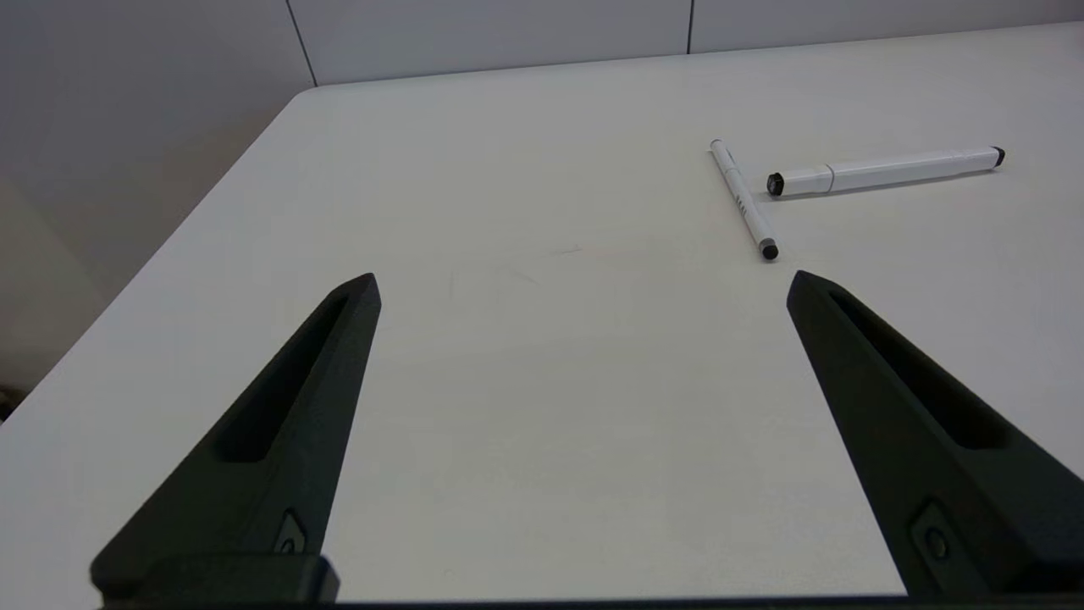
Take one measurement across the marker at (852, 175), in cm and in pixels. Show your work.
Real span ≈ 15.5 cm
Edge pixels: (767, 185), (1004, 158)
Apparent span = √((1004 − 767)² + (185 − 158)²) = 239 px
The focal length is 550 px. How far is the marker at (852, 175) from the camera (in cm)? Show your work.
Depth = focal length × real span ÷ apparent span = 550 × 15.5 ÷ 239 = 35.7 cm
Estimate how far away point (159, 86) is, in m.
0.586
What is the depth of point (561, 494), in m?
0.206
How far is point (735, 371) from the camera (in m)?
0.245
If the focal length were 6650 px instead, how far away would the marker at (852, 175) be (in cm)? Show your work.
Depth = focal length × real span ÷ apparent span = 6650 × 15.5 ÷ 239 = 431.3 cm
